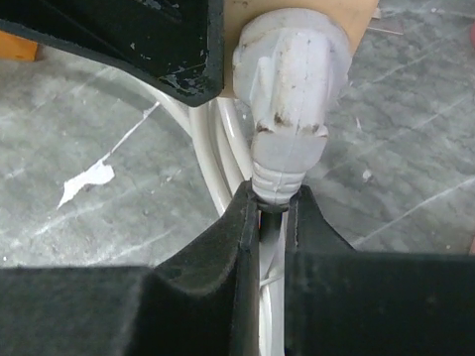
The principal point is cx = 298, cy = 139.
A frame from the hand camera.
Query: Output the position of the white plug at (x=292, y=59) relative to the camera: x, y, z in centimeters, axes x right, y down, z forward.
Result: -0.2, -2.0, 10.7
